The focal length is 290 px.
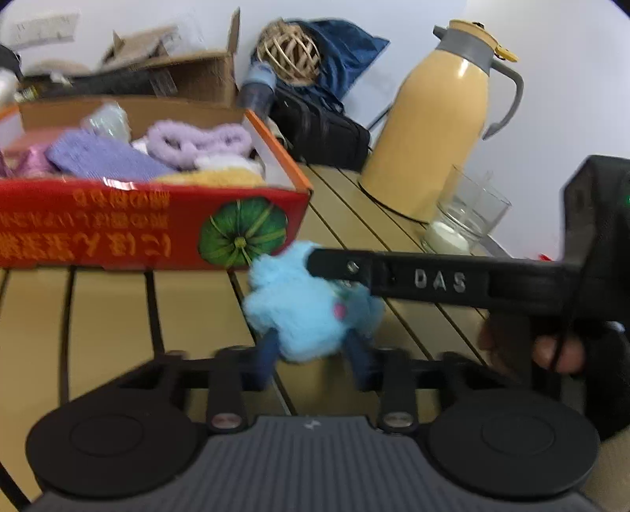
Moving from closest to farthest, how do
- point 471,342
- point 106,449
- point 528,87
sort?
1. point 106,449
2. point 471,342
3. point 528,87

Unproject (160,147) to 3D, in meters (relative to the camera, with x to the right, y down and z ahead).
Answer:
(-0.138, -0.104, 0.224)

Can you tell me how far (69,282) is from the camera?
0.143 m

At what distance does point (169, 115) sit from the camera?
0.293 m

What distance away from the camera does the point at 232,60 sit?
45.1 cm

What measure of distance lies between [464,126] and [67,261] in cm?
43.7

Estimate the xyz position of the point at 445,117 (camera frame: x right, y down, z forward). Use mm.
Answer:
(168, -185, 315)

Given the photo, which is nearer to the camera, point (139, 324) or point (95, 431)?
point (95, 431)

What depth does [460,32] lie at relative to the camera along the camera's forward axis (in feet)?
0.883

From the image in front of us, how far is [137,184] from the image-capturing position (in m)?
0.134

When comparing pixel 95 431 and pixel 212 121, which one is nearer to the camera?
pixel 95 431

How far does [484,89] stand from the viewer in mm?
300

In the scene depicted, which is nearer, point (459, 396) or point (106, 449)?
point (106, 449)

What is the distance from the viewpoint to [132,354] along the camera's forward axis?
0.131 meters

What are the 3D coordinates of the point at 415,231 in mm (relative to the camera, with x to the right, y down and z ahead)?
(135, -42, 374)

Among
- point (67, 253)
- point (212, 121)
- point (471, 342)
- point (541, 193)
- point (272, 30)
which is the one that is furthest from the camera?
point (541, 193)

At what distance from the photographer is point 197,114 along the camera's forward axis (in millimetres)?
309

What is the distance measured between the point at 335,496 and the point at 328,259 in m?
0.121

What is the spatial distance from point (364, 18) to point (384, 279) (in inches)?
42.57

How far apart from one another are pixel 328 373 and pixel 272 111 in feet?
1.675

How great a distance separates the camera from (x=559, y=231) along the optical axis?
1349mm

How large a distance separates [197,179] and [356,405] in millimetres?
172

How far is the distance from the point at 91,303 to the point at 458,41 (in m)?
0.483
